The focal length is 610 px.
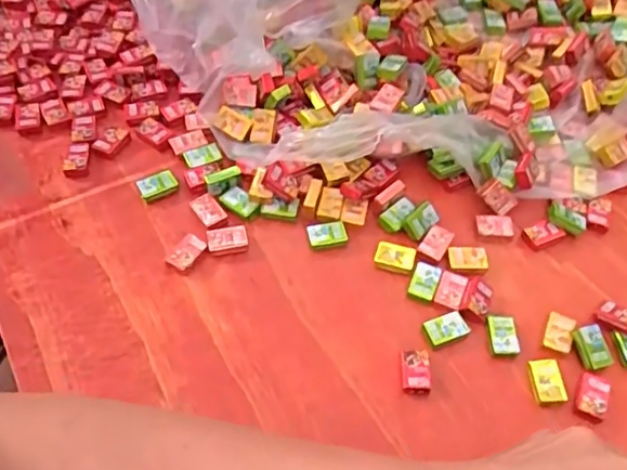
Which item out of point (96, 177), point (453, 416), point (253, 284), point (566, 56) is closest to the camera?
point (453, 416)

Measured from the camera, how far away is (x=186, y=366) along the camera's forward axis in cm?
36.6

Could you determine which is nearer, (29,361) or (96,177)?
(29,361)

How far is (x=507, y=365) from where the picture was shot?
37.3 centimetres

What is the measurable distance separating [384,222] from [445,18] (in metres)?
0.22

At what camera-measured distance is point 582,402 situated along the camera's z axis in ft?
1.16

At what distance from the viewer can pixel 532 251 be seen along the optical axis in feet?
1.38

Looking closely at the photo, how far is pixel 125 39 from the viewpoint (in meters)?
0.50

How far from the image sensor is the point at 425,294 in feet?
1.29

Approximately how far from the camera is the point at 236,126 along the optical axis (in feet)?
1.47

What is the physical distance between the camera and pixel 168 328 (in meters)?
0.38

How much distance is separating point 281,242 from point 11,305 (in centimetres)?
17.3

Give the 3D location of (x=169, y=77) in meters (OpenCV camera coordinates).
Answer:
(-0.113, -0.124, 0.485)

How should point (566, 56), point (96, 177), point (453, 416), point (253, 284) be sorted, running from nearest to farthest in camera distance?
point (453, 416) → point (253, 284) → point (96, 177) → point (566, 56)

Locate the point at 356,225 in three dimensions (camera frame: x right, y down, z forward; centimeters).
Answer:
(3.0, -0.6, 42.4)

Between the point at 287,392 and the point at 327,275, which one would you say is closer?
the point at 287,392

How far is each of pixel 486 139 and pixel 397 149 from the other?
0.223 feet

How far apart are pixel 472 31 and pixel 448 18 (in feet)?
0.09

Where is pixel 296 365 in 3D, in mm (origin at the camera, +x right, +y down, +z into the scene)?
(-10, 78, 368)

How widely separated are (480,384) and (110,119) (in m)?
0.32

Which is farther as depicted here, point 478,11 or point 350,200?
point 478,11

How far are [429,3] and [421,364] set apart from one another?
32.3 cm

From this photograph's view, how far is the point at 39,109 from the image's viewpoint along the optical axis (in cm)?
46.2
